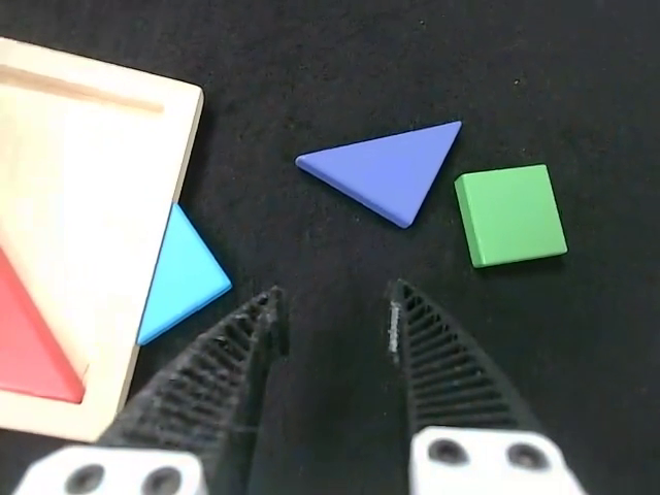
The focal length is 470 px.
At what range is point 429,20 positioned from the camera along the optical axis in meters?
0.199

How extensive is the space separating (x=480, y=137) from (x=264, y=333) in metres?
0.126

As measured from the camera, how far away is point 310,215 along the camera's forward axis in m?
0.172

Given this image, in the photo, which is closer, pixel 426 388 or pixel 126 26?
pixel 426 388

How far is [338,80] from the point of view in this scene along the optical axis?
0.186 meters

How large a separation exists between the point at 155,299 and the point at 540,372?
0.454 ft

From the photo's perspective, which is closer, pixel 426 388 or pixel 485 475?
pixel 485 475

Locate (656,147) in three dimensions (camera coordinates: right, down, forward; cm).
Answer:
(14.4, -4.0, 20.3)

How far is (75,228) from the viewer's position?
6.12 inches

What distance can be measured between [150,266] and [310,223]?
0.187 feet

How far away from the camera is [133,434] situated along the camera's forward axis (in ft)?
0.272

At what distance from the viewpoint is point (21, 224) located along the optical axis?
0.504ft

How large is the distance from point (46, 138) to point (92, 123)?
16mm

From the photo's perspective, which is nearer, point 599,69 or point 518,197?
point 518,197

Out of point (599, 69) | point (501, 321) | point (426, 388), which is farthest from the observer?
point (599, 69)

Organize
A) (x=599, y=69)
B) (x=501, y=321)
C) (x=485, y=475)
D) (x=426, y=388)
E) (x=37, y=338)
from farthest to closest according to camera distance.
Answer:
(x=599, y=69)
(x=501, y=321)
(x=37, y=338)
(x=426, y=388)
(x=485, y=475)

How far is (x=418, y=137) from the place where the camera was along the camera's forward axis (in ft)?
0.580

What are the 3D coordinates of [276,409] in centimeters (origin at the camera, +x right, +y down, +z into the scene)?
(-1.6, 5.6, 15.6)

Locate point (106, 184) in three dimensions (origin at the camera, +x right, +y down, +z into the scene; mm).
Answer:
(-74, -19, 160)

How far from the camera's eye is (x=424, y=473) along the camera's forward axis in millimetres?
73

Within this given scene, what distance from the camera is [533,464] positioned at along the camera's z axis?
3.06 inches

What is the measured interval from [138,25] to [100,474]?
0.161 metres
